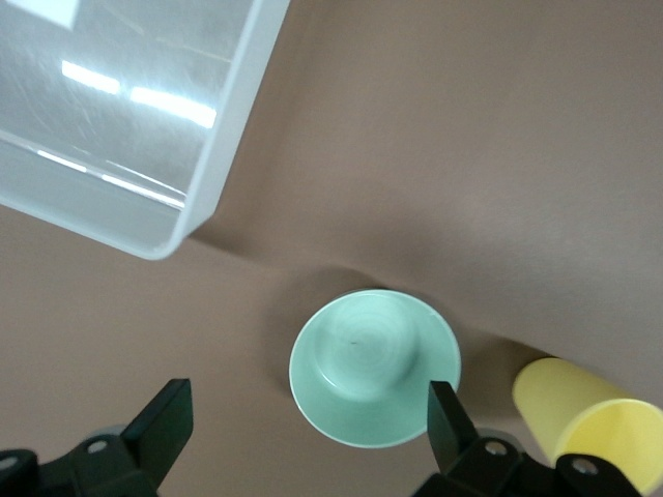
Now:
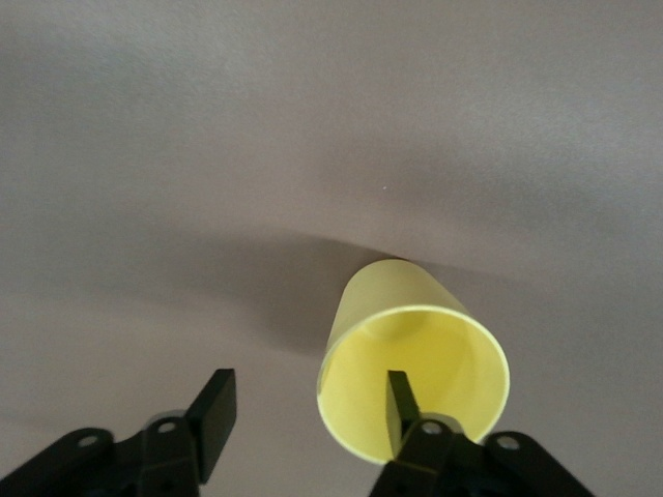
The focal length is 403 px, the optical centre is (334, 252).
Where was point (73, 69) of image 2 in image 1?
[371, 214]
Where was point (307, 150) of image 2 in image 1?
[511, 282]
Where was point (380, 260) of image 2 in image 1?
[541, 358]
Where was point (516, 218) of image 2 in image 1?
[635, 338]
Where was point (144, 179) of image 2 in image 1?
[398, 289]
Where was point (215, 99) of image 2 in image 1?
[461, 244]
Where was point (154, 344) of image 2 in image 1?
[369, 406]
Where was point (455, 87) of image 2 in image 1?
[609, 254]
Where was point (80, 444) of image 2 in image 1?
on the gripper
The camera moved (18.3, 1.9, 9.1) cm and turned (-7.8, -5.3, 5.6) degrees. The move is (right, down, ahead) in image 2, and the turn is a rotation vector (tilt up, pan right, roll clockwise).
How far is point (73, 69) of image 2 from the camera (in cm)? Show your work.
In image 1: (371, 214)
Lens distortion: small
Corrected for the turn = (371, 214) rotated by (7.8, 5.3, -5.6) degrees = (404, 151)
Shift in x = 404 − 73 = 331 px
Pixels from centre = 404 − 334 = 70 px
Depth = (focal length × move right − pixels from centre × move ahead) / shift = (403 × 18.3 − 70 × 9.1) / 331 = (7374.9 − 637) / 331 = 6737.9 / 331 = 20.4 cm
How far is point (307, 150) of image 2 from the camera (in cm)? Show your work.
In image 1: (511, 282)
Lens distortion: small
Corrected for the turn = (511, 282) rotated by (7.8, 5.3, -5.6) degrees = (557, 207)
Shift in x = 557 − 307 = 250 px
Pixels from centre = 557 − 334 = 223 px
Depth = (focal length × move right − pixels from centre × move ahead) / shift = (403 × 18.3 − 223 × 9.1) / 250 = (7374.9 − 2029.3) / 250 = 5345.6 / 250 = 21.4 cm
